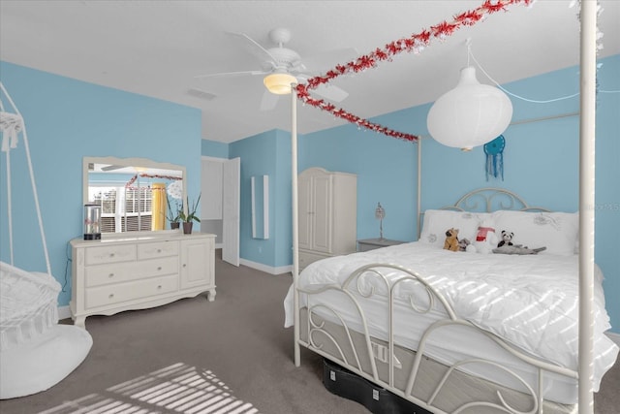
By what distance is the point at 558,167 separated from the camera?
9.56 ft

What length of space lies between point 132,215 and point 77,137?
102 cm

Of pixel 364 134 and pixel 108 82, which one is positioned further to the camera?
pixel 364 134

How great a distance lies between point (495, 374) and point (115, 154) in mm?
4080

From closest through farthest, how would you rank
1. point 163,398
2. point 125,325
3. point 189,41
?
point 163,398
point 189,41
point 125,325

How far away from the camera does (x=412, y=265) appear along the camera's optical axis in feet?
7.00

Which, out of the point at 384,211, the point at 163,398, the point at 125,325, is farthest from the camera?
the point at 384,211

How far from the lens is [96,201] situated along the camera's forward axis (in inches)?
136

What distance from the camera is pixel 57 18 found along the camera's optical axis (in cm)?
219

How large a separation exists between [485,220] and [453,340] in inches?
77.2

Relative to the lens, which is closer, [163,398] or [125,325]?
[163,398]

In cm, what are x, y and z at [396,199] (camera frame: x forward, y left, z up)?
(419, -120, 11)

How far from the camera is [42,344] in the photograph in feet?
7.13

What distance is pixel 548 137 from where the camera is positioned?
2965 mm

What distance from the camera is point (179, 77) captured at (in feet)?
10.3

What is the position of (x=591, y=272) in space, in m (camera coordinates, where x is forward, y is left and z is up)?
(1.02, -0.95, -0.22)

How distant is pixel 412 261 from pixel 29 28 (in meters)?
3.43

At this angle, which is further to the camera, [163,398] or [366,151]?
[366,151]

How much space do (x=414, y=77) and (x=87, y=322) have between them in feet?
13.8

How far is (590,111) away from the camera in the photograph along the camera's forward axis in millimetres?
997

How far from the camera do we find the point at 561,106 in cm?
292

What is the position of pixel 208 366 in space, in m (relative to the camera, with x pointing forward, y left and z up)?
(2.31, 0.77, -1.21)

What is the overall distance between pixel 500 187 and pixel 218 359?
10.6ft
